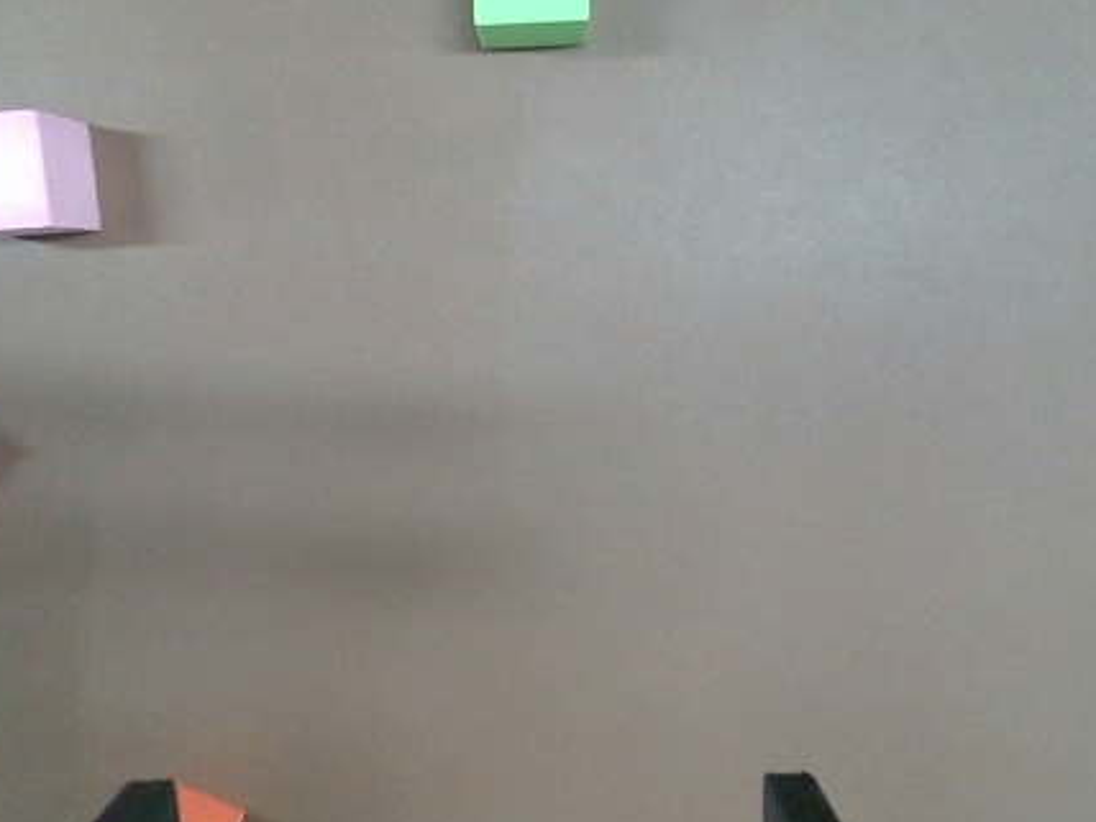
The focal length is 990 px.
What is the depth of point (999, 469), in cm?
58.6
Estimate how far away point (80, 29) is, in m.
0.58
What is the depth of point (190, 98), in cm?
57.9
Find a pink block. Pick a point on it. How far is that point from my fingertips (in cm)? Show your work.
Where the fingertips would meet: pixel (476, 789), depth ≈ 16.4 cm
Pink block: pixel (14, 170), depth ≈ 53.6 cm
Forward = object depth − fingertip depth = 53.6 − 16.4 = 37.2 cm
Right of the fingertips ≈ -27.7 cm
Down from the fingertips ≈ -20.1 cm
Distance = √(forward² + right² + down²) = √(37.2² + (-27.7)² + (-20.1)²) = 50.5 cm
